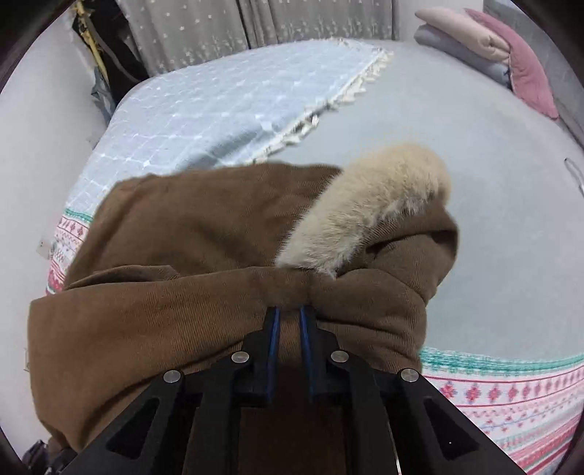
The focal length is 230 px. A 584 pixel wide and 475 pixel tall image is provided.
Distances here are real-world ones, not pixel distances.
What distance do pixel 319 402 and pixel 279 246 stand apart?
91mm

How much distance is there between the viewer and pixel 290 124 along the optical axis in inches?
10.00

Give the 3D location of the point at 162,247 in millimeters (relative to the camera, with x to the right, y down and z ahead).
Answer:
(-95, -7, 145)

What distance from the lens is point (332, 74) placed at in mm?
349

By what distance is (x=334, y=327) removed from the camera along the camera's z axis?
0.338 feet

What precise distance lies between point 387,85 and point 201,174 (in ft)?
1.303

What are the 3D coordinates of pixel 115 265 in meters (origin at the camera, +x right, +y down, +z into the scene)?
(-0.142, 0.006, 0.139)

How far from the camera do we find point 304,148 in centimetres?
23.3

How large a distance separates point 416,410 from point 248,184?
6.46 inches

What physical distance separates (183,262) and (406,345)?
143 mm

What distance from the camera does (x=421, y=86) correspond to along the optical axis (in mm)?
321

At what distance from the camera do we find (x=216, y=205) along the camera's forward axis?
0.153 metres

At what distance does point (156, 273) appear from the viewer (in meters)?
0.133

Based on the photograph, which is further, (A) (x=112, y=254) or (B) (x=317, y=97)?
(B) (x=317, y=97)

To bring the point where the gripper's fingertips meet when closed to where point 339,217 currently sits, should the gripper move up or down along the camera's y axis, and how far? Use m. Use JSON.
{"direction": "up", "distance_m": 0.057}

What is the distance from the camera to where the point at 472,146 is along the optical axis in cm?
22.6

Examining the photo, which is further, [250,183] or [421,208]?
[250,183]

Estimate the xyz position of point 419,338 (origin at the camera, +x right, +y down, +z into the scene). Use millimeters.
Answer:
(63, 41, 96)

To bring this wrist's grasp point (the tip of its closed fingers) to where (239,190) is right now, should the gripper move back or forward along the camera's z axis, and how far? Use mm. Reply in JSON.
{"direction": "forward", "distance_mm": 29}

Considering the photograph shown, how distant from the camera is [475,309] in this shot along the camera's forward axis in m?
0.139

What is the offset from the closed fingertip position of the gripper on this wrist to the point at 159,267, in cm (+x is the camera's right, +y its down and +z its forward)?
(-9.3, -3.0, 0.8)

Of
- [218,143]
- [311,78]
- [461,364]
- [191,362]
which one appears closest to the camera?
[191,362]

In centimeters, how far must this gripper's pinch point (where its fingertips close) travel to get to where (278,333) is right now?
3.6

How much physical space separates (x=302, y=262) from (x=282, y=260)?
0.040 ft

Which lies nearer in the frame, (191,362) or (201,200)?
(191,362)

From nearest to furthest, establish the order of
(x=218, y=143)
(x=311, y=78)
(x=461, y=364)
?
(x=461, y=364) → (x=218, y=143) → (x=311, y=78)
